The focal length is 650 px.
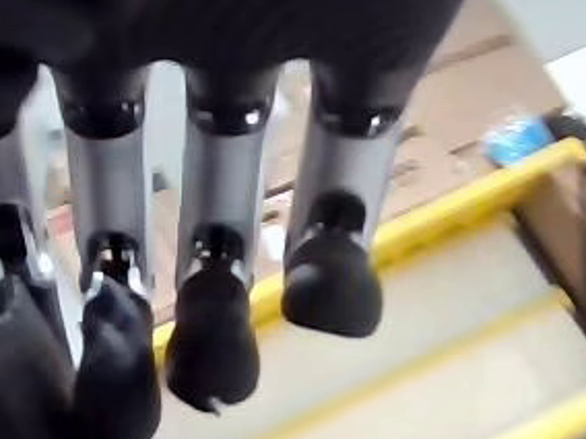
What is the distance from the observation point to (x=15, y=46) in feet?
0.196

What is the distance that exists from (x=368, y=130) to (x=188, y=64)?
0.045 meters

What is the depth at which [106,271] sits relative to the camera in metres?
0.139

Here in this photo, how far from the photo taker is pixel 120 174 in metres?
0.137

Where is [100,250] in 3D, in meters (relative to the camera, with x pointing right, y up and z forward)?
(-0.044, -0.006, 0.146)

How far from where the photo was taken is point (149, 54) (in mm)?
81

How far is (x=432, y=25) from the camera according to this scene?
0.089 m

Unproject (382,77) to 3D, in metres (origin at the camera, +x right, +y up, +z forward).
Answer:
(0.011, 0.018, 0.096)

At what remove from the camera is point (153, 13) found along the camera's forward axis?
70 millimetres

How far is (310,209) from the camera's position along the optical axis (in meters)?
0.142

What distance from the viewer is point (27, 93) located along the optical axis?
6.6 cm

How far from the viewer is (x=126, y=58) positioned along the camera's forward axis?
7.8 cm

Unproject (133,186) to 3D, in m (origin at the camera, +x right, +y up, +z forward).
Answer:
(-0.035, 0.008, 0.144)
